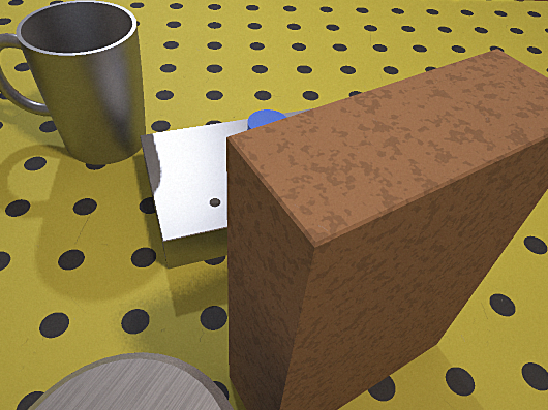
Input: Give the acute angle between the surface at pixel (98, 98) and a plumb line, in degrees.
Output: approx. 4 degrees
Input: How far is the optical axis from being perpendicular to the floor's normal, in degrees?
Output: approx. 48 degrees
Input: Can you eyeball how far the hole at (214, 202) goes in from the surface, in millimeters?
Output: approx. 5 mm
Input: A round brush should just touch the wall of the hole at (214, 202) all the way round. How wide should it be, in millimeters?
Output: approx. 8 mm
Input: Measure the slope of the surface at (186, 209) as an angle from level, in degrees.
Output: approx. 0 degrees
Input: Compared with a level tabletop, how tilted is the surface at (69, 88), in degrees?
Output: approx. 87 degrees
